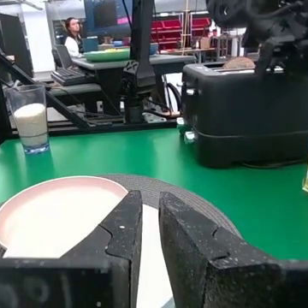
[request] How much do the fingers need to go left or right to get in line with the plate at x=62, y=212 in centimetres?
[reply] 11.1 left
[request] How far ahead of the fingertips is the plate at x=62, y=212, measured along the gripper's pointing direction in centimetres? Digits only.
[reply] 26.7
